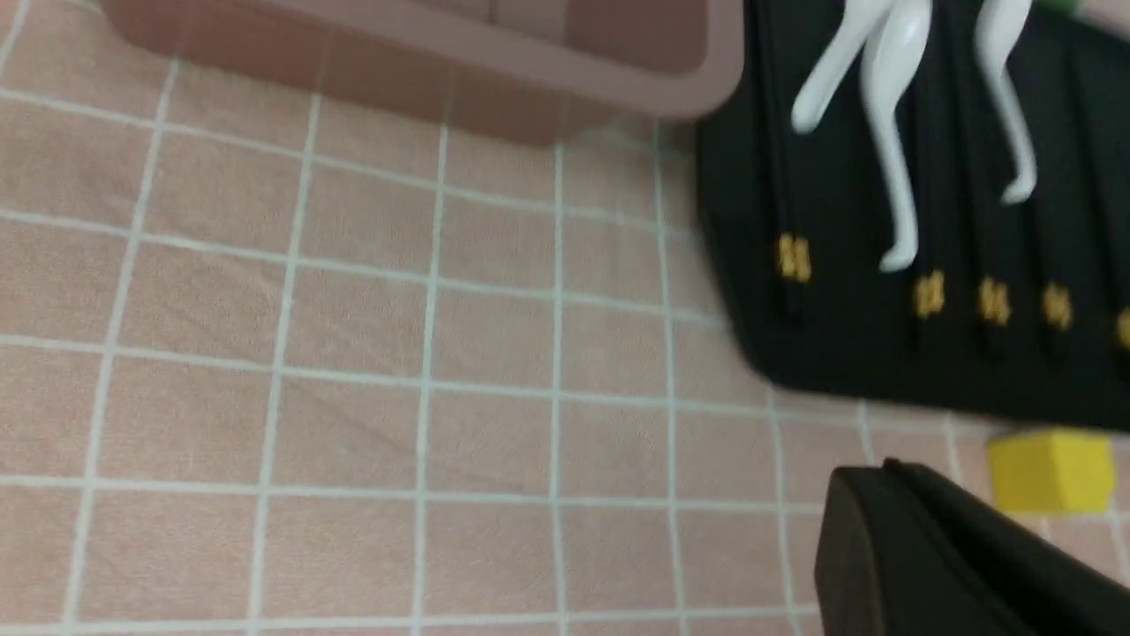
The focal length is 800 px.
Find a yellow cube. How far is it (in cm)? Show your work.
Pixel: (1051, 472)
Opposite edges: (1049, 429), (1054, 516)
Apparent size = √((1054 - 1049)² + (516 - 429)²) = 87 px
True size ≈ 3.6 cm
Depth = focal length × true size / apparent size = 800 × 3.6 / 87 = 33.1 cm
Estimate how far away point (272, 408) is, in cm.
25.1
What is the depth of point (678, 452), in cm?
29.8
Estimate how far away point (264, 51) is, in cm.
25.8
